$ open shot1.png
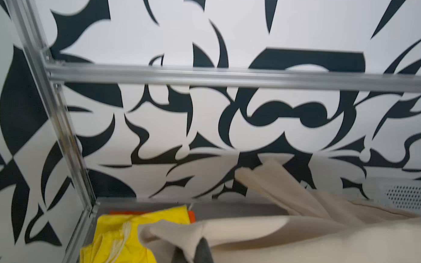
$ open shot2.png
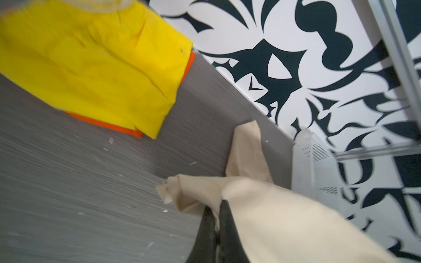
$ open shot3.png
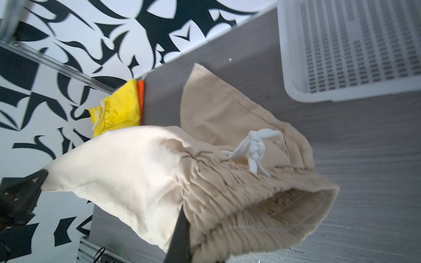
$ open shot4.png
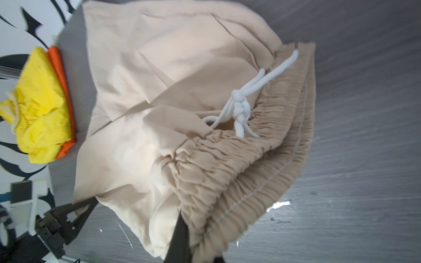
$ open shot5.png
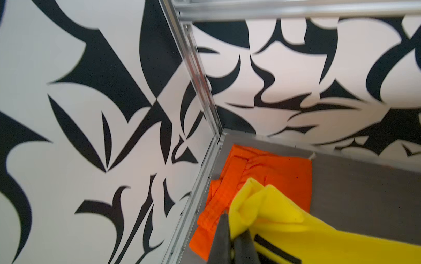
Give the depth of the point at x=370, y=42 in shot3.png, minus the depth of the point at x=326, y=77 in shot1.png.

-0.221 m

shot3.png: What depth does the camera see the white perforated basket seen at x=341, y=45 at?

0.311 m

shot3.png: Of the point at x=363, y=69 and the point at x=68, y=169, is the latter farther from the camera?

Yes

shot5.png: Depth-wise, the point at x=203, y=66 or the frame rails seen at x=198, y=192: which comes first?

The point at x=203, y=66

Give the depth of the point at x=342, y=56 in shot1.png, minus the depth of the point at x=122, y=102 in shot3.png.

-0.157 m

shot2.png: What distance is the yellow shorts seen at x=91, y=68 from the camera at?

0.251 m

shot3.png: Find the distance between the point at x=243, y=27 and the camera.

0.463 m

